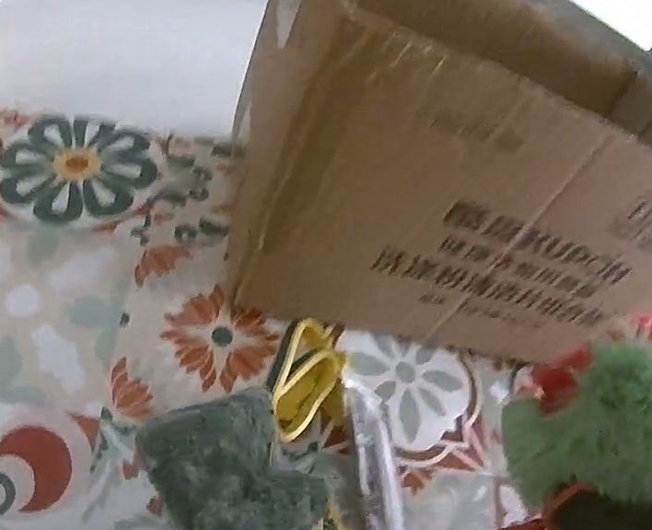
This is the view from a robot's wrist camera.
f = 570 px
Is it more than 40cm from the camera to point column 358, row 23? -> Nope
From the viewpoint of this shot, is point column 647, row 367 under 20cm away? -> Yep
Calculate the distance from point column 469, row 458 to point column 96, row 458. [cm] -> 17.2cm
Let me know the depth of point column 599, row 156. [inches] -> 7.6in
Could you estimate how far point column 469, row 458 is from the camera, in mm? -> 257mm
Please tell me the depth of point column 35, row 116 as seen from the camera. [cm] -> 30.9cm
